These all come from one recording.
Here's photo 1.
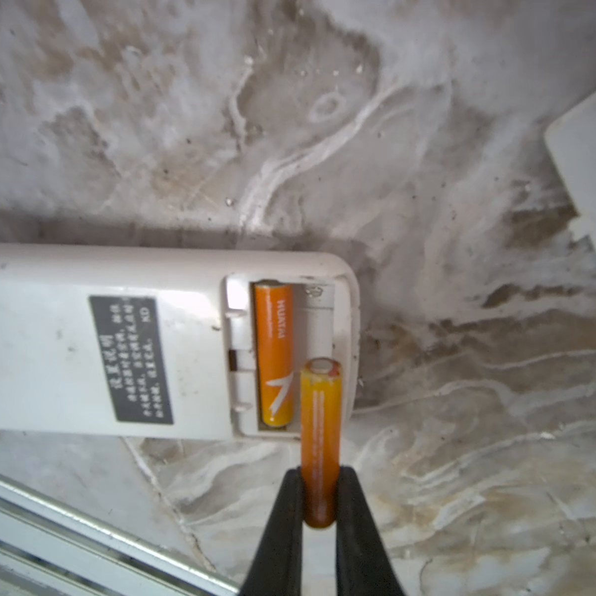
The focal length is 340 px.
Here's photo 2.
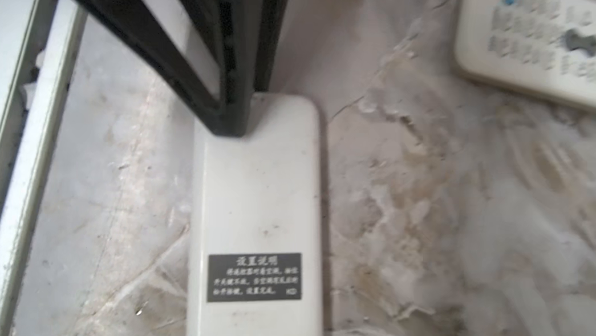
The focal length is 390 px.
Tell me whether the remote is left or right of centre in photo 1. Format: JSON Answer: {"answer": "left"}
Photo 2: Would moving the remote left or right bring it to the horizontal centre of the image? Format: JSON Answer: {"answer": "left"}
